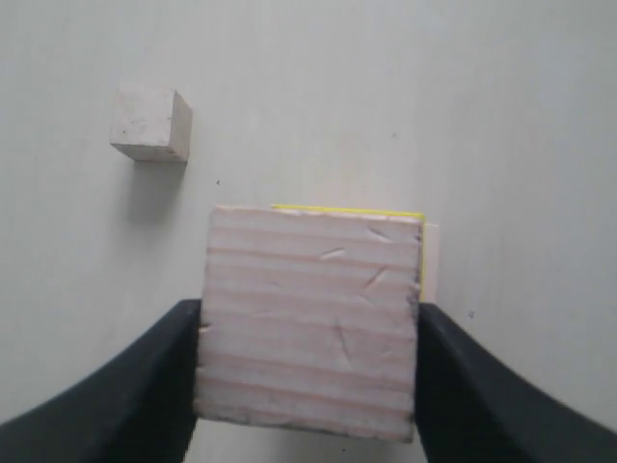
1. Is a small rightward camera yaw a good way to centre the smallest cube at column 152, row 118?
no
2. After img = np.fliplr(img), which side of the smallest cube at column 152, row 118 is the wood cube at column 309, row 335 on, right or left?
left
